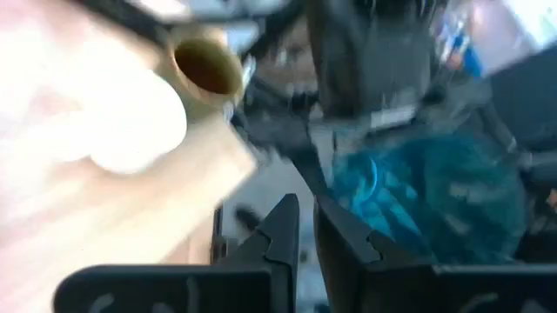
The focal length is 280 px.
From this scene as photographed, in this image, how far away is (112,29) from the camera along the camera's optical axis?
557 millimetres

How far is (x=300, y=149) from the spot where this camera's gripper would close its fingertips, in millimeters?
109

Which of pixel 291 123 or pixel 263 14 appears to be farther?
pixel 263 14

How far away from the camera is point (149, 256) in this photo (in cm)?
31.9

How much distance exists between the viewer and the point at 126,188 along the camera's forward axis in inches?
12.99

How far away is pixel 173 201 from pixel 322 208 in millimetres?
314

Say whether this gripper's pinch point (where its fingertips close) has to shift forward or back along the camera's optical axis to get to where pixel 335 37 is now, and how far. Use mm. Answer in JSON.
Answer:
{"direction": "forward", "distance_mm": 96}

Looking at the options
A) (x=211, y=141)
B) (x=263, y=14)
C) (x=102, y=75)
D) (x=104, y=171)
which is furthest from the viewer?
(x=263, y=14)

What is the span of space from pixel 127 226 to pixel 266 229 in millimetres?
300

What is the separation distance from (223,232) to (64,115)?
0.334 m

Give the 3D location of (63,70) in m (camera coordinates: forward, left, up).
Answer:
(0.466, 0.363, 0.148)

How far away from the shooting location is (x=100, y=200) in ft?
1.006

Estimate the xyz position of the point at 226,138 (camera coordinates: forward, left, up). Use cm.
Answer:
(46.5, 8.9, 3.4)

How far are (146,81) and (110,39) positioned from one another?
354 millimetres

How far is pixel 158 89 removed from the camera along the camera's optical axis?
0.978 feet

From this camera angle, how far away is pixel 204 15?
0.579 m

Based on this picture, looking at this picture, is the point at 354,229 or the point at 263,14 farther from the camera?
the point at 263,14

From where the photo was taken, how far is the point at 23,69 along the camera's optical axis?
42.8cm

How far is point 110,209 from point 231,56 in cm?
23.7

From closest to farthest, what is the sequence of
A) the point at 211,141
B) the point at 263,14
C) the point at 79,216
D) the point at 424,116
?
the point at 424,116 < the point at 79,216 < the point at 211,141 < the point at 263,14

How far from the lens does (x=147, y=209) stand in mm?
338

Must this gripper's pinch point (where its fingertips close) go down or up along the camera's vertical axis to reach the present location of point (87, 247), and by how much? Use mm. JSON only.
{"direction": "down", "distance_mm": 70}

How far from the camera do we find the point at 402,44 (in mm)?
173

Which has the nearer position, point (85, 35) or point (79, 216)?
point (79, 216)

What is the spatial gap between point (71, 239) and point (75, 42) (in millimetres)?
396

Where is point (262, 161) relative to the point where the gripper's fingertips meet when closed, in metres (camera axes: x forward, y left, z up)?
(0.389, 0.042, 0.016)

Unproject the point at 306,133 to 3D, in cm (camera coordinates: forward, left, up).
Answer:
(21.8, -2.0, 2.0)
